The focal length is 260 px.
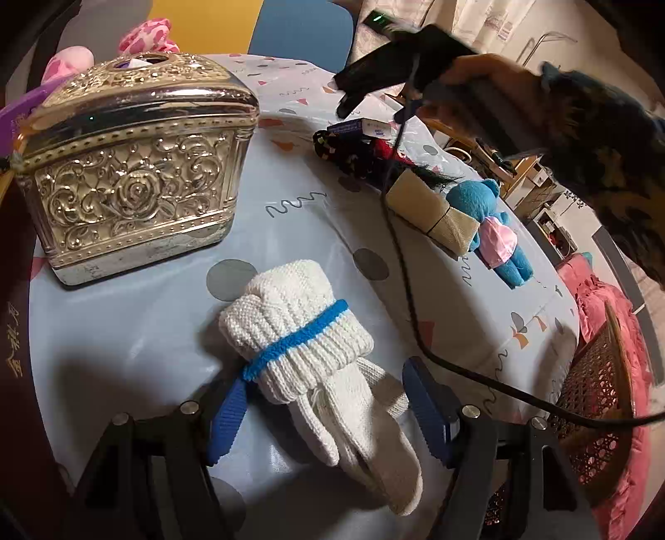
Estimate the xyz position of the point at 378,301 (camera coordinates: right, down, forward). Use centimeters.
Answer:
(3.2, 0.7, 17.1)

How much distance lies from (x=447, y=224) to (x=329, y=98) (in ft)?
1.20

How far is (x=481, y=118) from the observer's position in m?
0.14

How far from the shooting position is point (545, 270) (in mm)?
387

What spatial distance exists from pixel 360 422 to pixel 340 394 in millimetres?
15

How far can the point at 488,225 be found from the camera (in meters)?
0.26

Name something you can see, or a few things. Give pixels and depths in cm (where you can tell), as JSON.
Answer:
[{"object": "woven cane chair", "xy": [599, 398]}, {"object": "ornate embossed gold metal box", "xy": [133, 175], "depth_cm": 7.5}, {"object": "table", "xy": [137, 324], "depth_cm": 10.3}, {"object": "pink dress", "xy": [491, 224], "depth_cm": 25.9}, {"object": "rolled white socks", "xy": [309, 344], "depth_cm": 10.0}]

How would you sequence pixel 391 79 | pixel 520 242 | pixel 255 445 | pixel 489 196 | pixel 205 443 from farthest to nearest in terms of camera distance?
pixel 520 242
pixel 489 196
pixel 391 79
pixel 255 445
pixel 205 443

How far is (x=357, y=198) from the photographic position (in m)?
0.24

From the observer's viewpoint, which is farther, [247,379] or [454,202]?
[454,202]

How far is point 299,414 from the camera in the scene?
94mm

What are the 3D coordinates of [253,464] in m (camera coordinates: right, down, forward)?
(-0.033, 0.076, 0.089)

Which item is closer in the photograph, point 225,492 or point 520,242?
point 225,492

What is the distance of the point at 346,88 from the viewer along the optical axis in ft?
0.63

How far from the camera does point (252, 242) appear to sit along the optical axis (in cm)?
16.1

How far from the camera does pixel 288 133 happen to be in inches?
10.95

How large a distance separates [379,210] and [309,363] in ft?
0.63

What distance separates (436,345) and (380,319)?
0.152 ft
